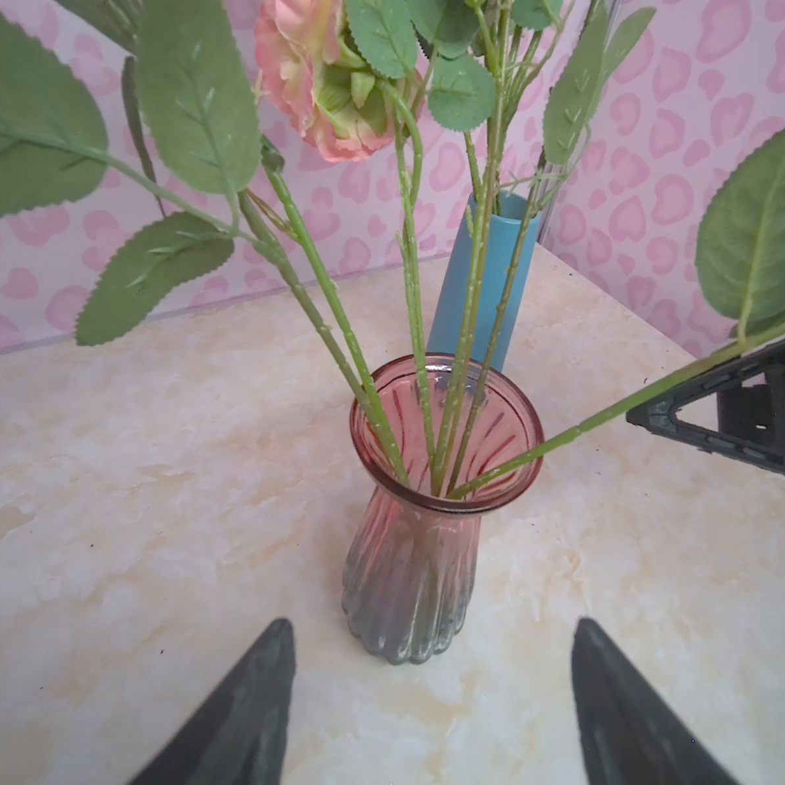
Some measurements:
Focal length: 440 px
In the photo, the pink rose seen at (317, 80) is found to the left of the gripper.
The axial distance from the jaws to the stem seen at (378, 418) is 13 cm.
In the tool frame, the up-or-down offset from the tool line to the pink rose seen at (317, 80) is 11 cm up.
The depth of the pink rose seen at (317, 80) is 18 cm.
The lateral offset of the stem seen at (378, 418) from the gripper fingertips is 2 cm left.
